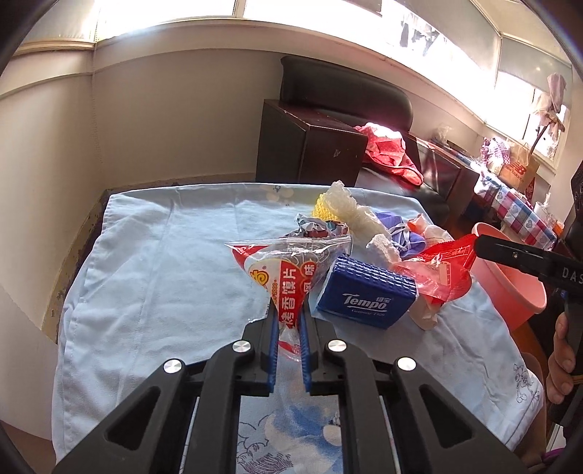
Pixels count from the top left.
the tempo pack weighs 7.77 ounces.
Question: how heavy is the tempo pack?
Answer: 7.77 ounces

Question: What is the distance between the camera and the snack bag near x=288, y=277? Tell me briefly.
Answer: The depth of the snack bag near x=288, y=277 is 11.0 centimetres.

Question: Between the surface at x=106, y=240 and the surface at x=297, y=248, what's closest to the camera? Answer in a sentence.
Answer: When the surface at x=106, y=240 and the surface at x=297, y=248 are compared by distance to the camera, the closer is the surface at x=297, y=248.

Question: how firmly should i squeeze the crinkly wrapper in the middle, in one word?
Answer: gently

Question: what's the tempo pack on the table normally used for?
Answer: wiping noses and hands

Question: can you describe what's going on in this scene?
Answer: a dark gripper is reaching over a table covered with a pale cloth, where a pile of packets and wrappers sits near the far side. another dark gripper comes in from the right with a hand next to it. behind the table there's a dark leather seat and a curved wall with windows above.

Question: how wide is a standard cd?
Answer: about 12 centimeters

